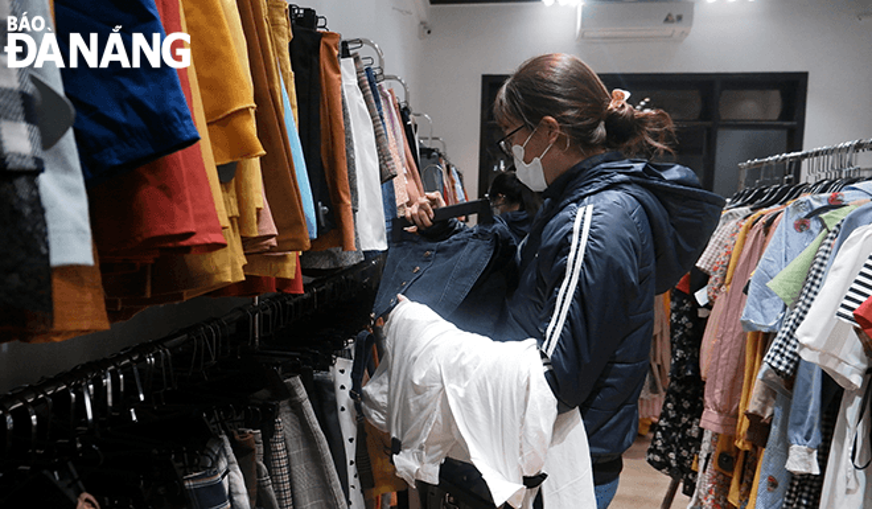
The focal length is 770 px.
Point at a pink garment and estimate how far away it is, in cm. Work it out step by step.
Pixel: (731, 339)
Opposite edges: (715, 431), (763, 217)
Apparent size = sqrt((763 - 715)^2 + (431 - 217)^2) = 219 px
Actual size ≈ 65.8 cm
Distance = focal length * actual size / apparent size = 770 * 65.8 / 219 = 231.4 cm
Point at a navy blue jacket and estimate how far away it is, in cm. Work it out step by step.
Pixel: (605, 282)
Opposite edges: (597, 480), (634, 160)
Apparent size = sqrt((634 - 597)^2 + (480 - 160)^2) = 322 px
Actual size ≈ 60.2 cm
Distance = focal length * actual size / apparent size = 770 * 60.2 / 322 = 144.0 cm
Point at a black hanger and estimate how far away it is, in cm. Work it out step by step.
Pixel: (449, 214)
Opposite edges: (391, 226), (489, 206)
Apparent size = sqrt((489 - 391)^2 + (226 - 206)^2) = 100 px
Actual size ≈ 22.3 cm
Distance = focal length * actual size / apparent size = 770 * 22.3 / 100 = 171.7 cm
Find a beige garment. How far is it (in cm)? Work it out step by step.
Pixel: (398, 160)
Opposite edges: (381, 83), (404, 212)
Apparent size = sqrt((404 - 381)^2 + (212 - 83)^2) = 131 px
Actual size ≈ 37.8 cm
Distance = focal length * actual size / apparent size = 770 * 37.8 / 131 = 222.2 cm
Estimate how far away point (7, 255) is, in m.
0.785
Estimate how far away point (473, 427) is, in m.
1.427
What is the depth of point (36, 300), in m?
0.800
